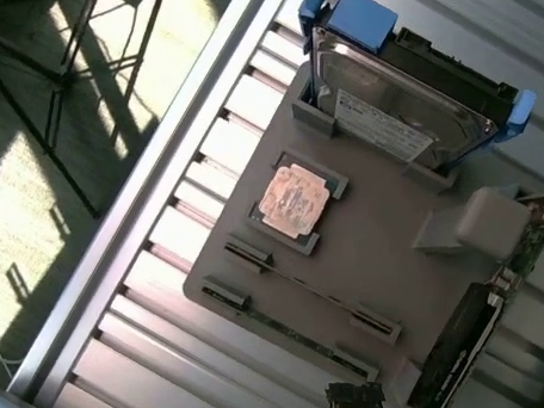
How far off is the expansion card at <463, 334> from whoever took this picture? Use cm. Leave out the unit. 29.4
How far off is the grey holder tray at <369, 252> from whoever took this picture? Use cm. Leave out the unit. 36.2
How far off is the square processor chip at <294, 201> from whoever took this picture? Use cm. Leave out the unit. 34.8
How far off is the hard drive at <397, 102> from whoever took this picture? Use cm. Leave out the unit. 24.1
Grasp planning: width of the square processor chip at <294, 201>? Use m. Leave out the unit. 0.045
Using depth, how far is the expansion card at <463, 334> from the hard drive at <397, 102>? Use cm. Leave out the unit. 14.9
